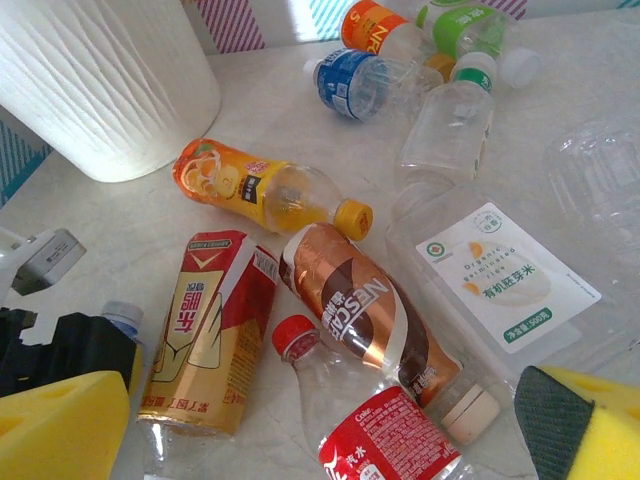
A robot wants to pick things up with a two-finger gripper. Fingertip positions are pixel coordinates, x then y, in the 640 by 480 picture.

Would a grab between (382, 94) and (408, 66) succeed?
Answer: Yes

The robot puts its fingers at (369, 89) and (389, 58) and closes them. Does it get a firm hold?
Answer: Yes

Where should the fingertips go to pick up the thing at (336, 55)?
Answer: [[362, 88], [390, 56]]

